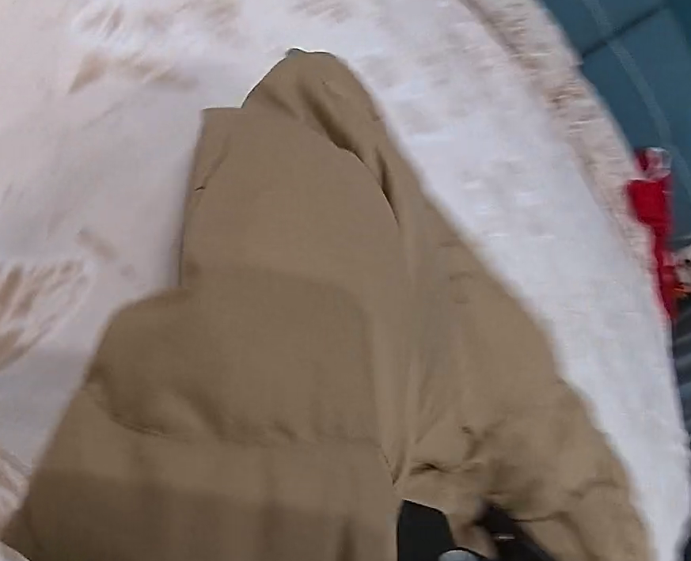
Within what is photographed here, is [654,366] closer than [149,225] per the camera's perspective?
No

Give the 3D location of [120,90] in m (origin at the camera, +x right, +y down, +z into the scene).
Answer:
(-0.113, -0.101, 0.222)

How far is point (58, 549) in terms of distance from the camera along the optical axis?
0.06 meters

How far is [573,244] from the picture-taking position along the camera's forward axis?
782 mm

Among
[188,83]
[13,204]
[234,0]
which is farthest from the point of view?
[234,0]

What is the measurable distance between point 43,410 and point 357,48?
1.454ft

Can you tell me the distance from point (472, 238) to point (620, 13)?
5.146 feet

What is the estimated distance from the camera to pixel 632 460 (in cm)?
61.6

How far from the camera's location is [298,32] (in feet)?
1.27

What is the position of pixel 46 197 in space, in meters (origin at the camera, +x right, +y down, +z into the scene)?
(-0.119, -0.037, 0.170)

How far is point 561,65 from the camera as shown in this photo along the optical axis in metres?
1.26

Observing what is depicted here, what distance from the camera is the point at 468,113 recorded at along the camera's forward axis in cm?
63.8

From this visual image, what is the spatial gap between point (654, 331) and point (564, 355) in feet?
3.09

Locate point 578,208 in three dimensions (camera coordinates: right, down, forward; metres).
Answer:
(0.494, -0.166, 0.960)

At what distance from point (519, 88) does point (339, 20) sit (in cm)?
75.3

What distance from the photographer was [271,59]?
338mm

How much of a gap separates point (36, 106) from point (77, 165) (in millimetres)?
38

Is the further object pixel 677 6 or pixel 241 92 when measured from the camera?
pixel 677 6

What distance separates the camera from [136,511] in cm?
6.4

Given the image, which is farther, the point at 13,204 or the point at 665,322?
the point at 665,322

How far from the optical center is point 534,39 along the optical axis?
121.6 cm

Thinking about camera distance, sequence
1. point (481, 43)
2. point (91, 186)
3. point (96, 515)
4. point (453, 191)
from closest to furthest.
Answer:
point (96, 515), point (91, 186), point (453, 191), point (481, 43)

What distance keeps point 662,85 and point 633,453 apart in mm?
1508
